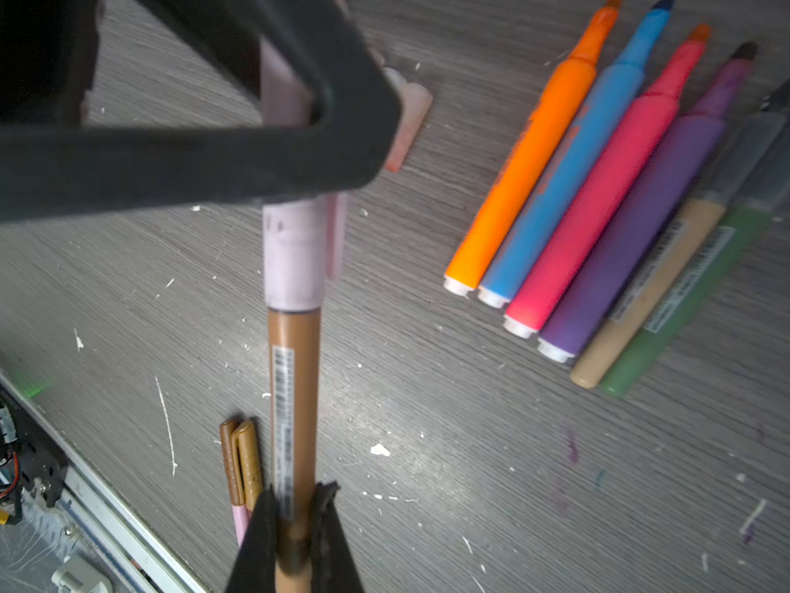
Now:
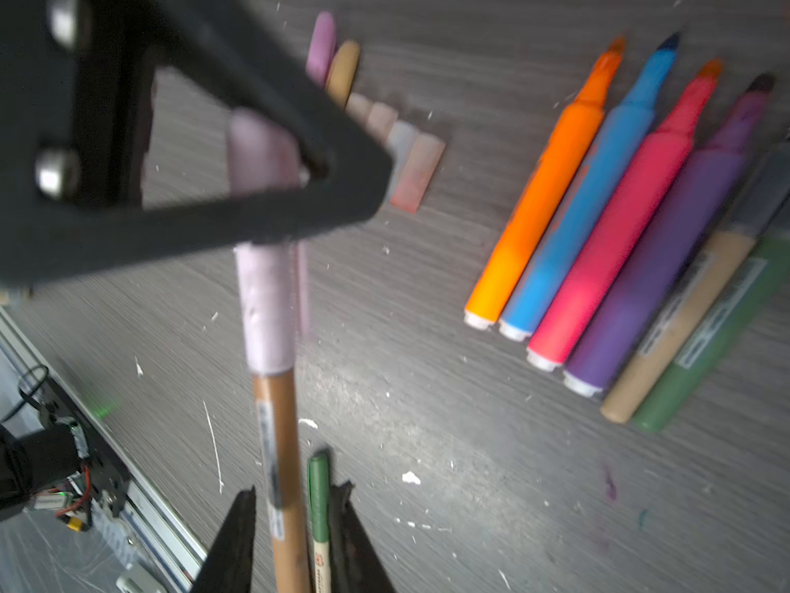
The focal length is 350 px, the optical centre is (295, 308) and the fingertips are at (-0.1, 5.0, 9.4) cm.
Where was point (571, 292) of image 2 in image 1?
[551, 258]
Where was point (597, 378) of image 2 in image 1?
[570, 344]
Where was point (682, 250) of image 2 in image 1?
[659, 216]
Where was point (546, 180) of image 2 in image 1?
[535, 141]
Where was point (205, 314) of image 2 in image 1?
[158, 281]
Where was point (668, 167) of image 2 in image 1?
[654, 131]
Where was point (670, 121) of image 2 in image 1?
[658, 85]
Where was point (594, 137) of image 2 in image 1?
[585, 97]
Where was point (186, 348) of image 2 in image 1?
[135, 318]
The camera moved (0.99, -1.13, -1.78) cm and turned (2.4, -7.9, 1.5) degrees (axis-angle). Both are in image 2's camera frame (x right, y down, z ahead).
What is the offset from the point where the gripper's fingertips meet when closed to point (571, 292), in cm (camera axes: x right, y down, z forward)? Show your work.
Match in image 1: (551, 258)
Lens distortion: small
Corrected for the turn = (551, 258) rotated by (-2.4, 7.9, -1.5) degrees = (631, 260)
Disparity in x = 631 − 571 = 60 px
Pixels from centre = 631 − 295 = 336 px
Depth = (focal length × move right − pixels from centre × move ahead) ÷ disparity = (350 × 0.99 − 336 × (-1.78)) ÷ 60 = (346.5 − (-598.08)) ÷ 60 = 944.58 ÷ 60 = 15.7 cm
Right of the camera = (x − centre x) × depth ÷ focal length = (571 − 295) × 15.7 ÷ 350 = 12.4 cm
Down from the camera = (y − centre y) × depth ÷ focal length = (292 − 308) × 15.7 ÷ 350 = -0.7 cm
Offset = (right, down, depth) − fingertips = (12.4, -0.7, 15.7) − (-0.1, 5.0, 9.4) = (12.5, -5.7, 6.3) cm
Between the fingers? no
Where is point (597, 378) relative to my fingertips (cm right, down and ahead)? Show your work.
Match in image 1: (570, 344)
Lens distortion: small
Corrected for the turn = (570, 344) rotated by (-2.4, 7.9, -1.5) degrees = (661, 356)
Disparity in x = 661 − 597 = 64 px
Pixels from centre = 661 − 295 = 366 px
Depth = (focal length × move right − pixels from centre × move ahead) ÷ disparity = (350 × 0.99 − 366 × (-1.78)) ÷ 64 = (346.5 − (-651.48)) ÷ 64 = 997.98 ÷ 64 = 15.6 cm
Right of the camera ≈ 13.5 cm
Down from the camera ≈ 2.9 cm
Offset = (right, down, depth) − fingertips = (13.5, 2.9, 15.6) − (-0.1, 5.0, 9.4) = (13.6, -2.1, 6.2) cm
Between the fingers? no
